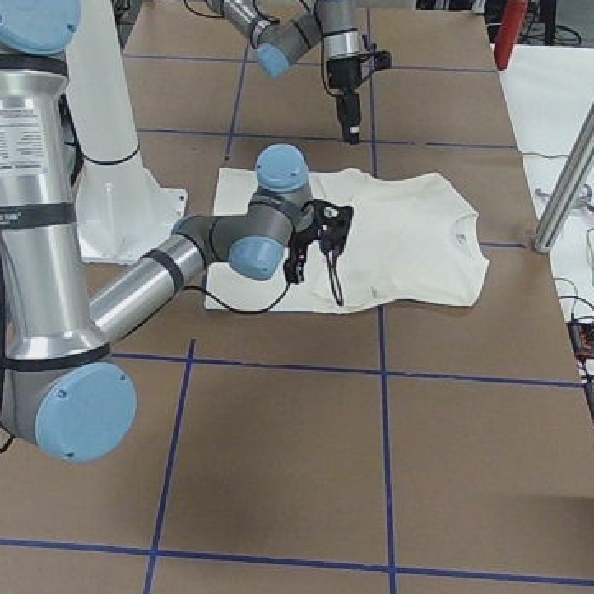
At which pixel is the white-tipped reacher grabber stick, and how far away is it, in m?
(586, 196), 1.696 m
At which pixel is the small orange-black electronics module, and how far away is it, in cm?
(584, 338), 137.8 cm
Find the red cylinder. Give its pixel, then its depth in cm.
(514, 22), 199.0 cm
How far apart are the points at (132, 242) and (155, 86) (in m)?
0.718
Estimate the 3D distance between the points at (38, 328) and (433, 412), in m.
0.789
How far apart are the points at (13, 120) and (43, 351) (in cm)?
22.9
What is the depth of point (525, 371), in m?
1.242
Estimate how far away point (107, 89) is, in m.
1.153
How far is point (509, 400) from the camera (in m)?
1.200
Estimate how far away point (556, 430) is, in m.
1.160
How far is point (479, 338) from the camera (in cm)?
129.5
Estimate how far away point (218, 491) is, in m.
1.086
